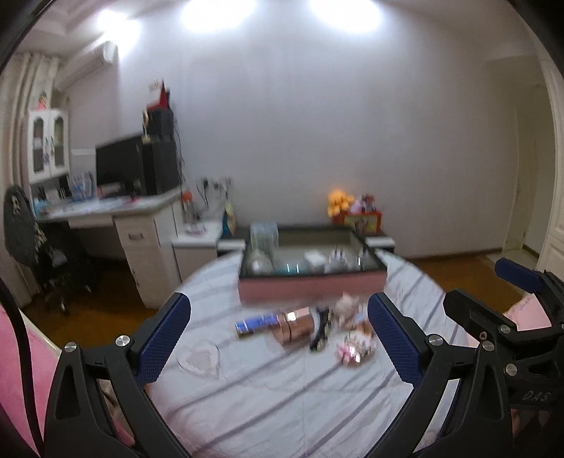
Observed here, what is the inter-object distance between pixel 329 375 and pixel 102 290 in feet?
6.288

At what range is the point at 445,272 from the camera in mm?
1551

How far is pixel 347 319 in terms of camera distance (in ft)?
0.986

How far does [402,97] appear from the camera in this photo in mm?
1246

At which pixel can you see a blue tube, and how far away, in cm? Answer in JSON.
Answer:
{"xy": [253, 324], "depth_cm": 30.1}

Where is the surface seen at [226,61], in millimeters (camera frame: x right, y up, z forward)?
(-362, 1220, 1164)

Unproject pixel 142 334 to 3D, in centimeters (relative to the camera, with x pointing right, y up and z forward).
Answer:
(-5.3, -4.0, 6.7)

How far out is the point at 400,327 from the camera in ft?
0.236

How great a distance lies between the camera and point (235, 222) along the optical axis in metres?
1.490

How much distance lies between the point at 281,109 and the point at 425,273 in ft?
5.860

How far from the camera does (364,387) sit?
0.650 feet

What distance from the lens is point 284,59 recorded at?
1.171 metres

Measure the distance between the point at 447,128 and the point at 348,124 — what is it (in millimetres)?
1016

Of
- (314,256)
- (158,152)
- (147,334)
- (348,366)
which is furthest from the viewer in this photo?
(158,152)

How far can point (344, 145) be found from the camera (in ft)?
4.594

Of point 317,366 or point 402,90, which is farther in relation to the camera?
point 402,90

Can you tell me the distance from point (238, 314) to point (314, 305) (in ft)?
0.431

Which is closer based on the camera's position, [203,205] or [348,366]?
[348,366]
